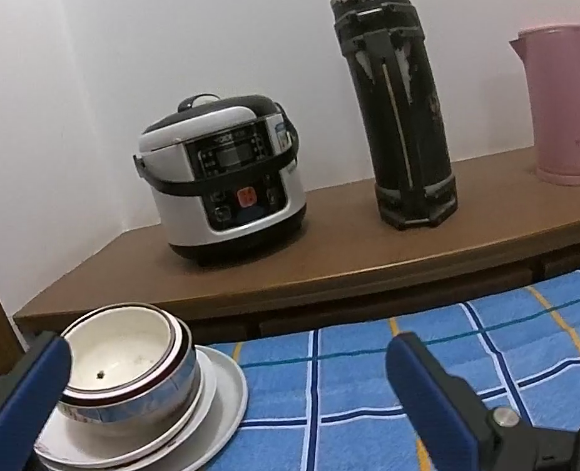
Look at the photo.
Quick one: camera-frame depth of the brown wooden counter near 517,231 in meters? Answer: 0.383 m
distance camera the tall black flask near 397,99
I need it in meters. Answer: 0.400 m
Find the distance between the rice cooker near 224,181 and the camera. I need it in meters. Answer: 0.450 m
